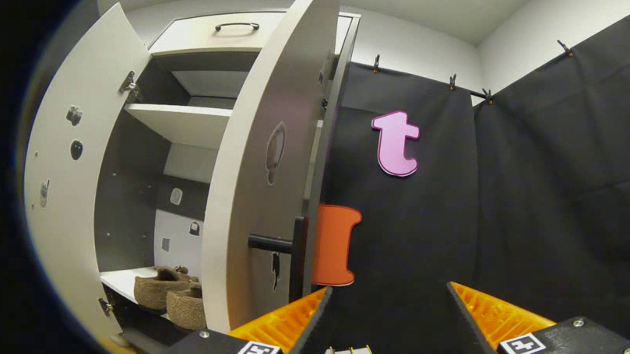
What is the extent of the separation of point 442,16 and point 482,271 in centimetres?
190.5

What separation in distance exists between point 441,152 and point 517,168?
289mm

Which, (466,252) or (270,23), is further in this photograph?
(466,252)

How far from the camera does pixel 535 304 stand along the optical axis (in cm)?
39.1

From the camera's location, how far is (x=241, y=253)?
0.129 meters

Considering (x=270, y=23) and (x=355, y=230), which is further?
(x=355, y=230)

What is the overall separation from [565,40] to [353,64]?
113.6 centimetres

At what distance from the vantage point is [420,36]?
1.438 meters

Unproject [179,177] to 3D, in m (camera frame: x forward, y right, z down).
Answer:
(0.687, -0.428, 0.004)

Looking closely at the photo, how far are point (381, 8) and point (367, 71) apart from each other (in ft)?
3.441

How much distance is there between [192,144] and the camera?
68.9cm

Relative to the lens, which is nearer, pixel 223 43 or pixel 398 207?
pixel 223 43

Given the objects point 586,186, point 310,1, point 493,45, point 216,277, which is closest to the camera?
point 216,277

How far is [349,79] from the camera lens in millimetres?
968

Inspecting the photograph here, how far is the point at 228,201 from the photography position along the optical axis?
0.378 feet

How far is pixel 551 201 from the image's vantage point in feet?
1.477

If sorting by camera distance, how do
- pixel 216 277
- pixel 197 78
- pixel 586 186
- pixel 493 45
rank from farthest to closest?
pixel 493 45 > pixel 197 78 > pixel 586 186 > pixel 216 277

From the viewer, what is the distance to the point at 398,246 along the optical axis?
733 mm

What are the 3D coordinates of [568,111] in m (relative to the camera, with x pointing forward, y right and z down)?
(0.410, 0.718, -0.223)

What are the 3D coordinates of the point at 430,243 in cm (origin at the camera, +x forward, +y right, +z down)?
(71.5, 36.2, 25.4)

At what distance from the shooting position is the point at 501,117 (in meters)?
0.744

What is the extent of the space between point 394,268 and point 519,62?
145.2cm

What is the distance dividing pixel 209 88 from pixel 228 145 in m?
0.652
